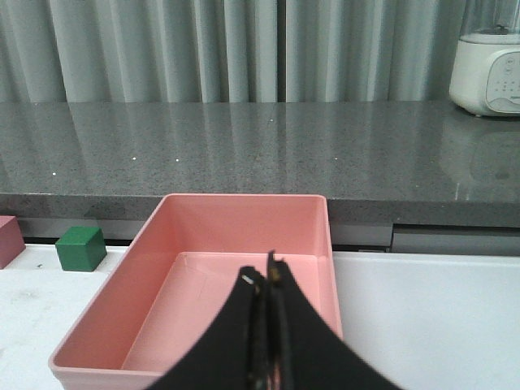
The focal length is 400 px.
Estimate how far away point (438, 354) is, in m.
0.45
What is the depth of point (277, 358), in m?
0.08
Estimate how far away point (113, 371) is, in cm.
31.4
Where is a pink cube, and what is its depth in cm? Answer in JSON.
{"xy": [13, 245], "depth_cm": 64.1}
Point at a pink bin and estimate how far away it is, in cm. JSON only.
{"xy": [171, 284], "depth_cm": 56.2}
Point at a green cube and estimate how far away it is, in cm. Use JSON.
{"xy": [80, 247], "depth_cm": 58.5}
